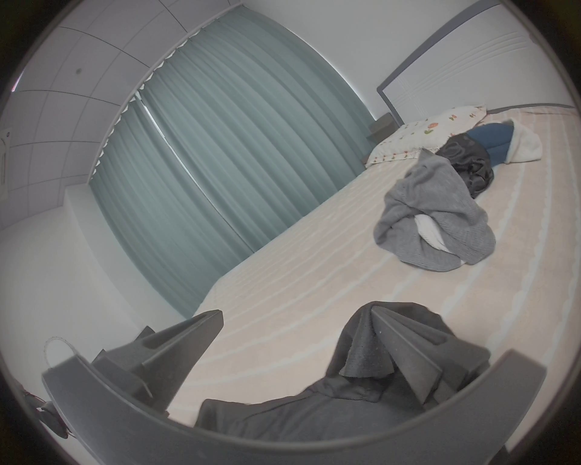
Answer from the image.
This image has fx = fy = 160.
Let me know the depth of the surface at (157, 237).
150.6 cm.
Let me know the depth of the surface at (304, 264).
49.3 cm.
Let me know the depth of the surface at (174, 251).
155.7 cm.
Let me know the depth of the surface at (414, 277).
19.8 cm.
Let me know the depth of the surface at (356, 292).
26.2 cm.
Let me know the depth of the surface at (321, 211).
89.0 cm.
